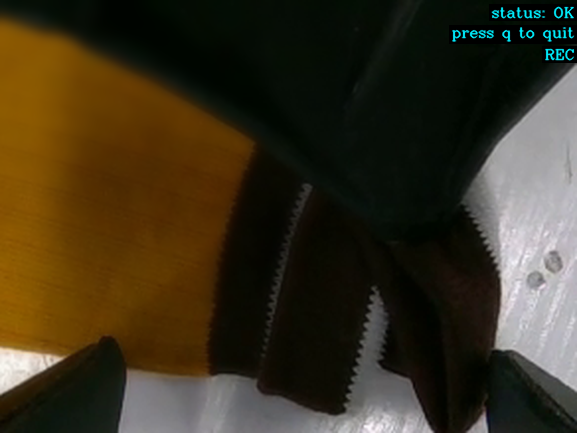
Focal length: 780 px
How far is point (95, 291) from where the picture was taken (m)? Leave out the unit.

0.155

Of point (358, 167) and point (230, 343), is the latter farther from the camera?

yes

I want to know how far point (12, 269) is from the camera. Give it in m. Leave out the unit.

0.154

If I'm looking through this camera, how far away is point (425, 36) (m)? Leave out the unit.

0.100

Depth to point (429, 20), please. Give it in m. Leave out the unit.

0.098

